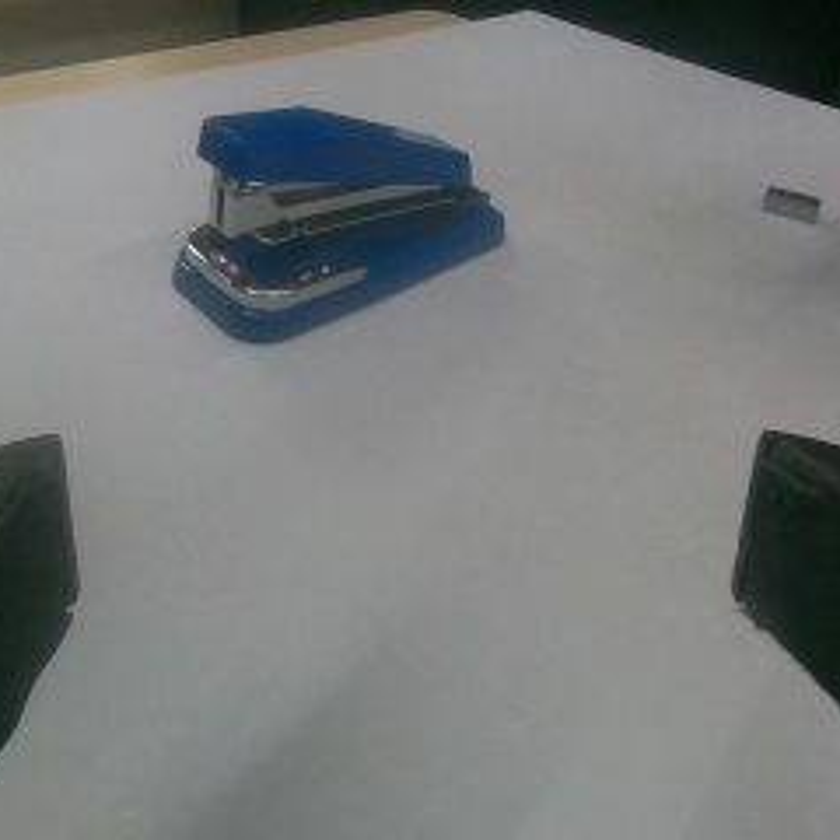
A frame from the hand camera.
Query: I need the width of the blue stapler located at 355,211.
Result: Just about 70 millimeters.
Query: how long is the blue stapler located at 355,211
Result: 107 millimeters or so.
